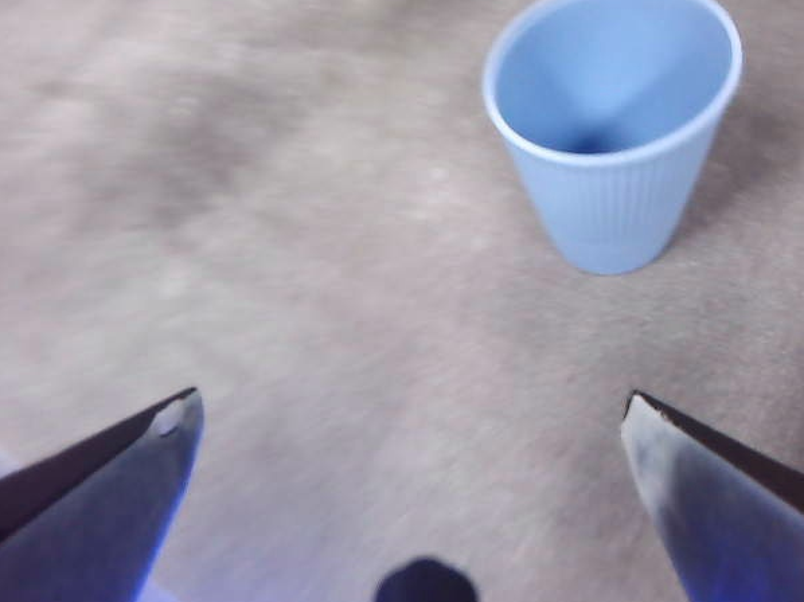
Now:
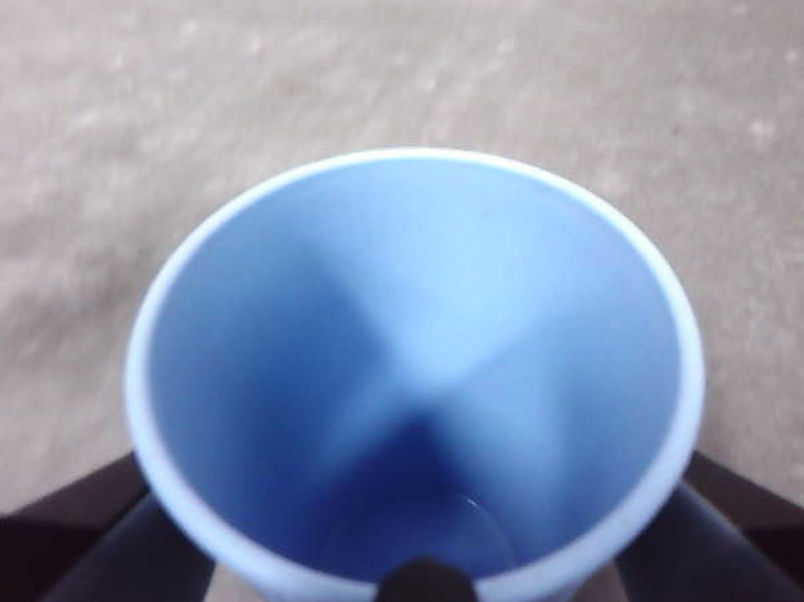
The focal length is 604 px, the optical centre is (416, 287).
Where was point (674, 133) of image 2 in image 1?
out of view
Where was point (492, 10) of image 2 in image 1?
out of view
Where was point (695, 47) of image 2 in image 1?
out of view
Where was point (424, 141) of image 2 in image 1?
out of view
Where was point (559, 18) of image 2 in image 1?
out of view
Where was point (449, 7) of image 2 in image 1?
out of view
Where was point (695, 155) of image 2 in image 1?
out of view
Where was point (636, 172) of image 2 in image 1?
out of view
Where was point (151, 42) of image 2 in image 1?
out of view
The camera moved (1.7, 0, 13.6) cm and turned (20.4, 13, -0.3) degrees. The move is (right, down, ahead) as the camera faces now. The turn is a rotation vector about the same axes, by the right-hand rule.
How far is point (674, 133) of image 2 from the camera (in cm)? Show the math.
Match in image 1: out of view, so can't triangulate
Depth by eye ~ 30.0 cm
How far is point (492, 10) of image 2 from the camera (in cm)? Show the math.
Match in image 1: out of view, so can't triangulate
Depth by eye ~ 43.4 cm
